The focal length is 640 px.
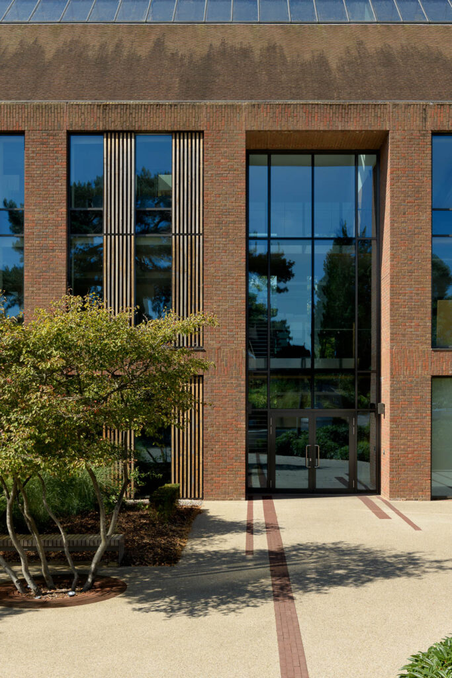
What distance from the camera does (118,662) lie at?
6.53m

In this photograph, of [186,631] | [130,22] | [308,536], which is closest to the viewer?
[186,631]

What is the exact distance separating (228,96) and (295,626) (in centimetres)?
1436

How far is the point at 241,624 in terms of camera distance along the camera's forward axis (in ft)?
25.0

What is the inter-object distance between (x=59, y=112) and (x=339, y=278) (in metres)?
8.46

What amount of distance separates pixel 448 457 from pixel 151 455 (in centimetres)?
752

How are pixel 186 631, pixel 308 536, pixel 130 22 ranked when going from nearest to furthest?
1. pixel 186 631
2. pixel 308 536
3. pixel 130 22

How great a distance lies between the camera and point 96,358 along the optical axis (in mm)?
8531

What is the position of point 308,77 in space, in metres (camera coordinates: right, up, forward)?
(2.38, 7.56, 18.58)

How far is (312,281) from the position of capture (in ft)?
56.4

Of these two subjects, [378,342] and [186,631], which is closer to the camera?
[186,631]

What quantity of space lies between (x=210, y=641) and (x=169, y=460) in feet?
29.5

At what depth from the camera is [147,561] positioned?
10.4 meters

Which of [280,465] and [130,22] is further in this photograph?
[130,22]

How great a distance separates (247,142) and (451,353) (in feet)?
25.1

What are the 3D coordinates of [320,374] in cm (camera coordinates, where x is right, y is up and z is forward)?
(250, -94, 1697)

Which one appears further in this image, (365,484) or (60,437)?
(365,484)

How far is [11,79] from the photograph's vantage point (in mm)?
18625

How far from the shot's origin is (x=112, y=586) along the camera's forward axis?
912cm

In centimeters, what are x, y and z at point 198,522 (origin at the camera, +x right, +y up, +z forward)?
(-57, -385, 1351)

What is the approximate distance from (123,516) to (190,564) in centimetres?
343

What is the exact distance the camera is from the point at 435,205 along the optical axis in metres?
16.5

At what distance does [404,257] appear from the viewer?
639 inches
